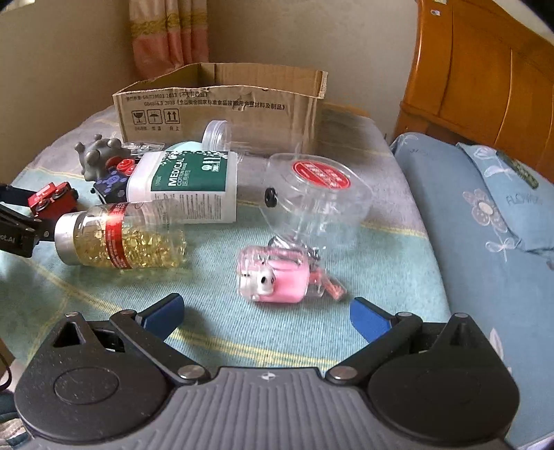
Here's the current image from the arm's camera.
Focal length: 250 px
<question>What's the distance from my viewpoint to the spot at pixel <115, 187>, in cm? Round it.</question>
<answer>Roughly 19 centimeters from the viewpoint.</answer>
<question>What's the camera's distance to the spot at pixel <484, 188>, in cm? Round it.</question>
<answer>About 49 centimeters from the camera.</answer>
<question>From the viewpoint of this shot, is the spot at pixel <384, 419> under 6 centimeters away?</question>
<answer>Yes.</answer>
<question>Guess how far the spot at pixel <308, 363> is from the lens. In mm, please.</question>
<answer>The depth is 131 millimeters.</answer>
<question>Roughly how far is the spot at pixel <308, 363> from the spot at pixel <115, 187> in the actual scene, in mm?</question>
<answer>Roughly 198 millimeters in a straight line.</answer>
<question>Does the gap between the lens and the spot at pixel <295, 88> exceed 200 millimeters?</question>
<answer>Yes.</answer>
